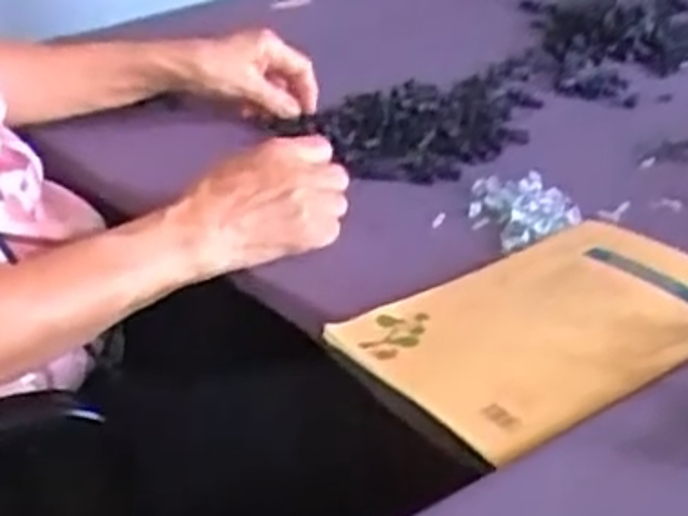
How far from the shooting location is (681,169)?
31.16 inches

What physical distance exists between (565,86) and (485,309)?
1.409 ft

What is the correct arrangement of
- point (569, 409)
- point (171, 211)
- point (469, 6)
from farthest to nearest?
point (469, 6)
point (171, 211)
point (569, 409)

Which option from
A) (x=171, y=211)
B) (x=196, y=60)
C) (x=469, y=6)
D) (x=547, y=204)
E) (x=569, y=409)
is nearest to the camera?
(x=569, y=409)

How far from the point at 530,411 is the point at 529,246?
180 millimetres

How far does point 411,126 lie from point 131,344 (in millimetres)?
302

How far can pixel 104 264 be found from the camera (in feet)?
2.012

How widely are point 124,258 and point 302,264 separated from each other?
0.123 m

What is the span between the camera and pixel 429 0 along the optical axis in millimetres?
1340

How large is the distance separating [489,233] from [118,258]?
255 millimetres

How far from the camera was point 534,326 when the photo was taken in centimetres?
55.5

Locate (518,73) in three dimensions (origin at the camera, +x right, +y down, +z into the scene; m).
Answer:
(0.163, -0.172, 0.996)

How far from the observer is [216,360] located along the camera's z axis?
71.4cm

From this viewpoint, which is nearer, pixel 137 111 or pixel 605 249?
pixel 605 249

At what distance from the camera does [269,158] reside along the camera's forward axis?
68.6cm

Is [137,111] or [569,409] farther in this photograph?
[137,111]

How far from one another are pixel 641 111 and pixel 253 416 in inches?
16.88

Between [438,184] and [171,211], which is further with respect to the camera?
[438,184]

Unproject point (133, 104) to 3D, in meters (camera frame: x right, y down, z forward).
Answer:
(-0.180, -0.131, 0.907)

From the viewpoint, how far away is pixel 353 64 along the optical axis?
52.38 inches

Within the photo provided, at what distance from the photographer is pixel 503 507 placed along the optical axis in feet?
1.369

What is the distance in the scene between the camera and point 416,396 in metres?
0.515

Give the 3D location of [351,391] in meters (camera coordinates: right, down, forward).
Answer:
(0.005, 0.094, 0.746)
